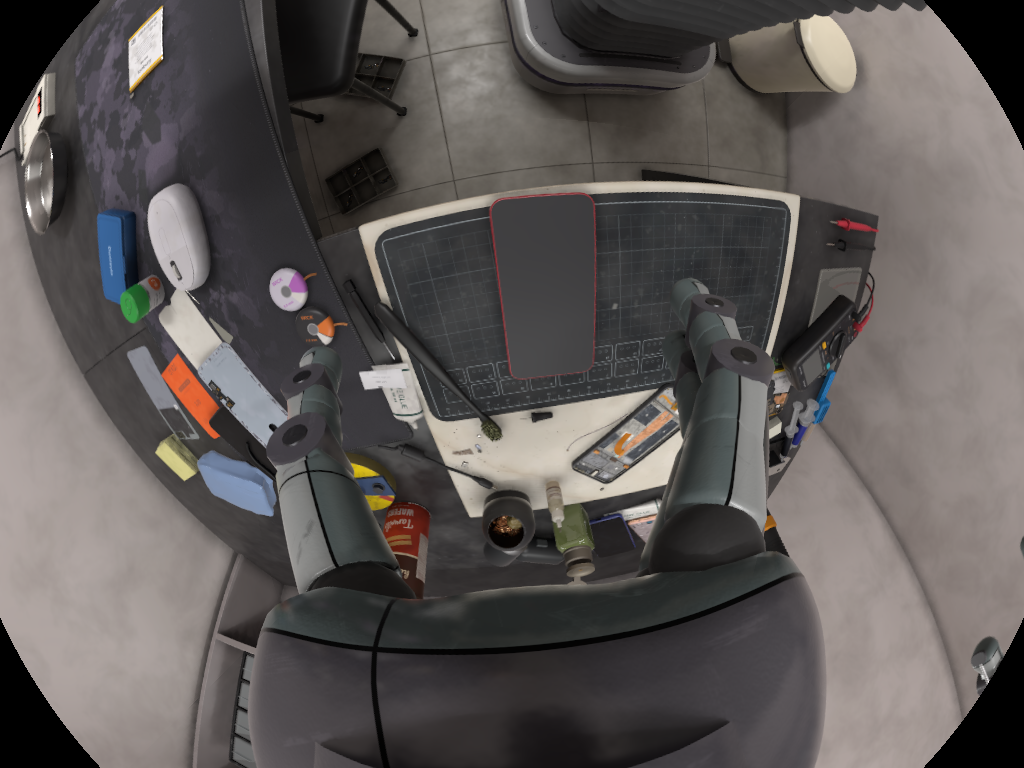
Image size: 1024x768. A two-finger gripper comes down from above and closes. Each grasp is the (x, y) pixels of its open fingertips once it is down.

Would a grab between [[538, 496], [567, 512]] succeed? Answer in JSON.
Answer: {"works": true}

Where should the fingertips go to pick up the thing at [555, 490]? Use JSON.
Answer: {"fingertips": [[536, 507], [574, 497]]}

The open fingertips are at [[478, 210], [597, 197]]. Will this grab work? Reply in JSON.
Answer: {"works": false, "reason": "off_balance"}

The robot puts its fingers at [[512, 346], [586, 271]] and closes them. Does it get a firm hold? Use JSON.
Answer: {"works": false, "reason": "too_narrow"}

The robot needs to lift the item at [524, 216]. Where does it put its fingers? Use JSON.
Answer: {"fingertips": [[490, 296], [601, 286]]}

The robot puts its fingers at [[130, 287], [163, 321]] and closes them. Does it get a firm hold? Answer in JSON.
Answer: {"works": true}

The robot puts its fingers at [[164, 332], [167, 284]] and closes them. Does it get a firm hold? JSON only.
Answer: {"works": false, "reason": "misses"}

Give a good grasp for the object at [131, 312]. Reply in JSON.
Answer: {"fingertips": [[138, 271], [156, 317]]}

